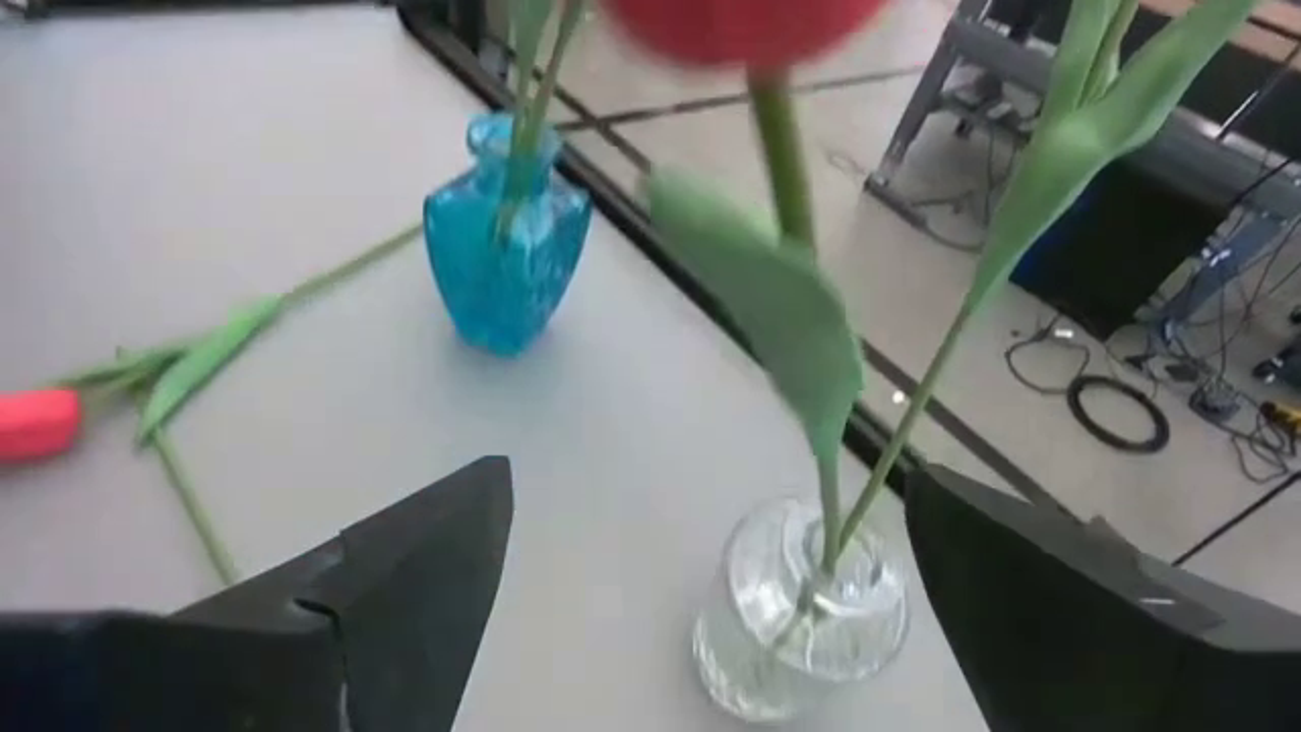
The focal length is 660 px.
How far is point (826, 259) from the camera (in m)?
2.030
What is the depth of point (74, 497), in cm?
27.8
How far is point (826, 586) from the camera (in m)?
0.224
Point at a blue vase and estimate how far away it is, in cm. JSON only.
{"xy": [503, 267], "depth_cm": 32.5}
